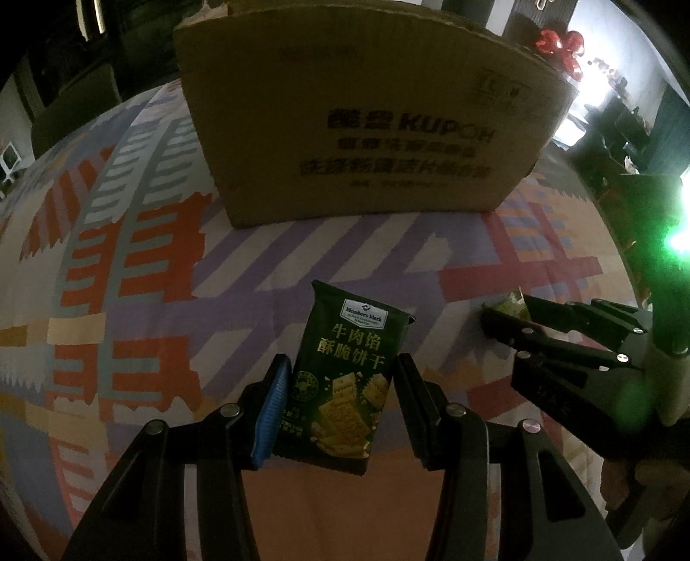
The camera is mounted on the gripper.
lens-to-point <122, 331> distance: 147 mm
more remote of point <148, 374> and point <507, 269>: point <507, 269>
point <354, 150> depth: 134 mm
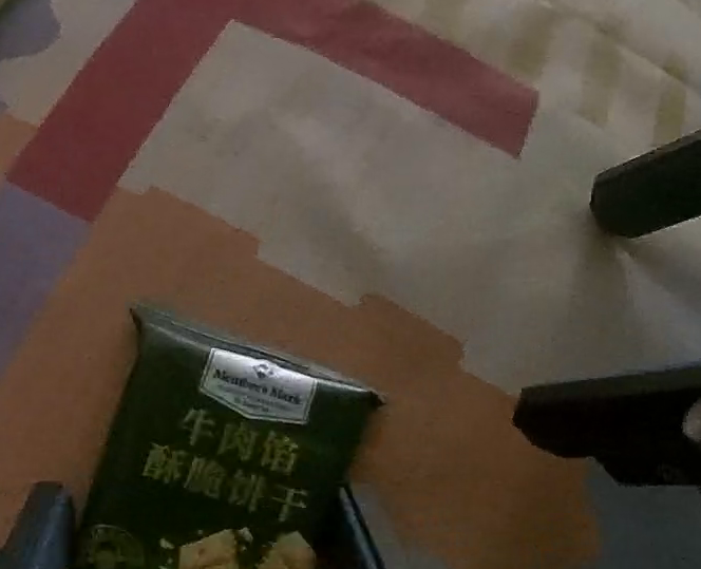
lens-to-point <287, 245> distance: 141 mm
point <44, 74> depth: 142 mm
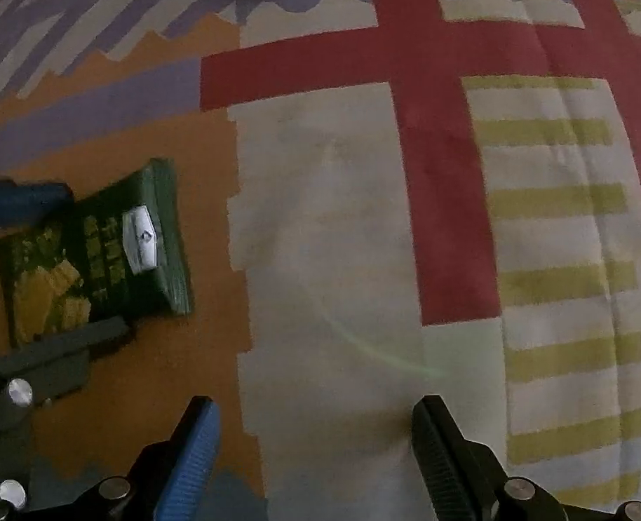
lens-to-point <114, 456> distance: 132 mm
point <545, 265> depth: 124 mm
